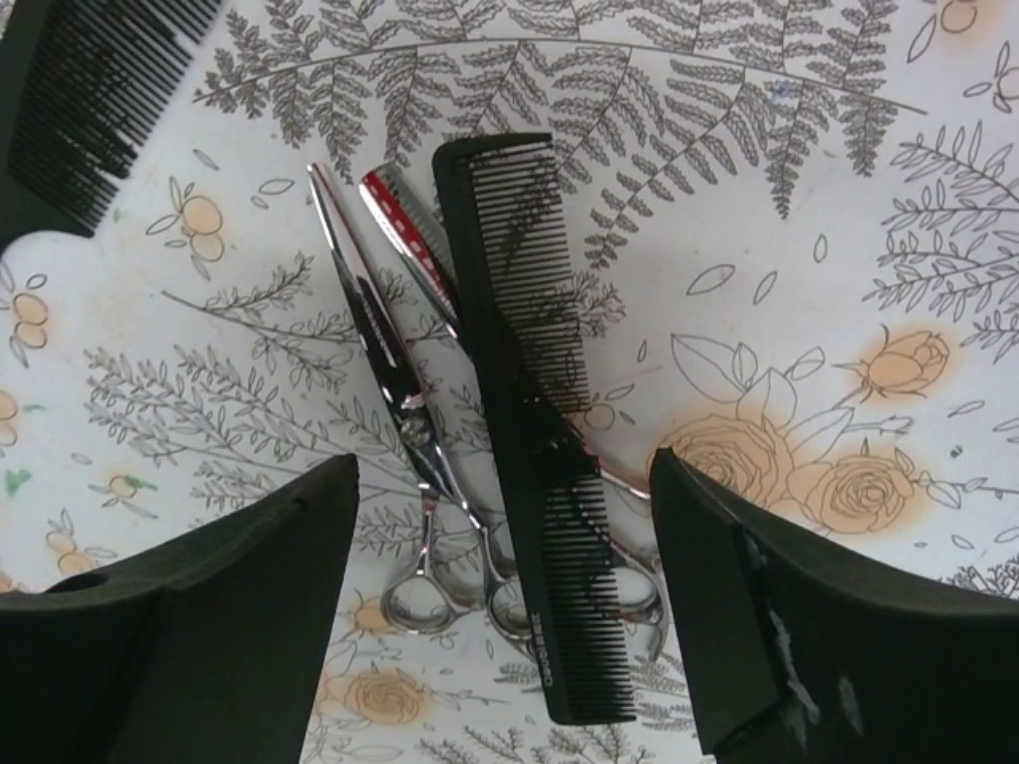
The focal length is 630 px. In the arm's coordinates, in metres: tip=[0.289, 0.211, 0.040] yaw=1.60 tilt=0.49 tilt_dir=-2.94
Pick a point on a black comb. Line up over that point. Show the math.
Black comb: pixel (497, 182)
Where the gripper would land: (512, 433)
Offset right in the picture: about -0.004 m
Offset up in the picture: about 0.063 m
Picture right, in the arm's axes = (cos(yaw), sin(yaw)) = (cos(1.60), sin(1.60)) = (-0.029, 1.000)
Picture up, in the arm's axes = (-sin(yaw), cos(yaw)) = (-1.000, -0.029)
Move = offset right * picture right + offset up * picture up = -0.004 * (-0.029, 1.000) + 0.063 * (-1.000, -0.029) = (-0.063, -0.006) m
Goal = tip + move = (0.289, 0.211) + (-0.063, -0.006) = (0.226, 0.205) m
Length of the move = sqrt((-0.063)^2 + (-0.006)^2) = 0.063 m
Lined up already (within 0.02 m)? 0.063 >= 0.02, so no
